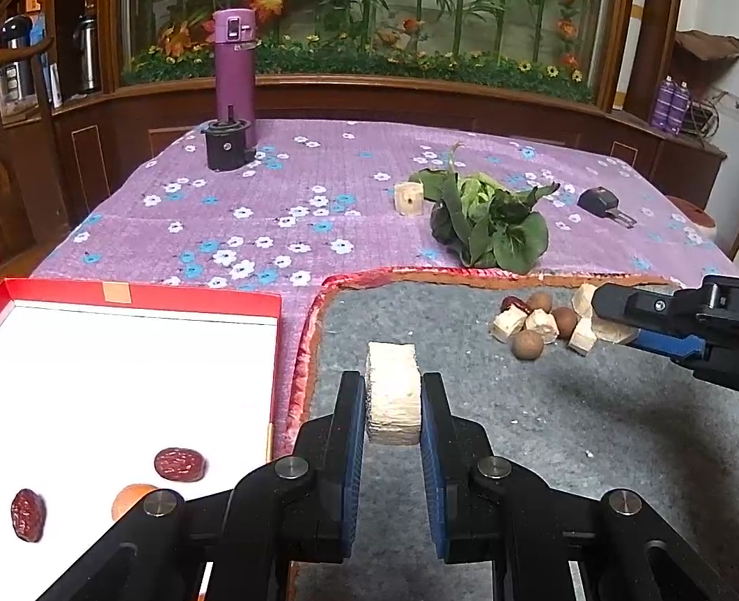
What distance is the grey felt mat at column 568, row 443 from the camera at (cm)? Around 24.2 cm.
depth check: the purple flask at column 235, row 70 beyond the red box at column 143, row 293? Yes.
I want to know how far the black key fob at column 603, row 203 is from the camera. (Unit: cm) Around 51.7 cm.
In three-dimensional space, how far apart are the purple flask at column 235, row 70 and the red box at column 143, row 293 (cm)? Around 42.0 cm.
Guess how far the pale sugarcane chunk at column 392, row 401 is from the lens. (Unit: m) Around 0.105 m.
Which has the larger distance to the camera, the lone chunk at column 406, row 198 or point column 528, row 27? Point column 528, row 27.
